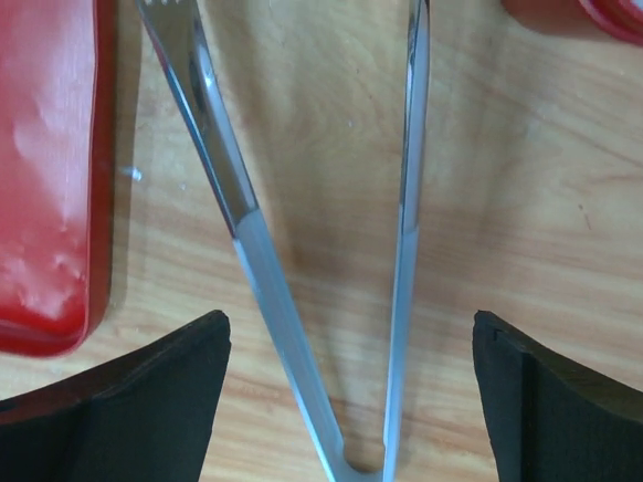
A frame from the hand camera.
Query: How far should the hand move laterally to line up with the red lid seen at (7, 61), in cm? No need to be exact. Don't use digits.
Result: Left ten centimetres.
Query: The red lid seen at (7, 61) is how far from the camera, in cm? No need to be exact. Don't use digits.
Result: Thirteen centimetres.
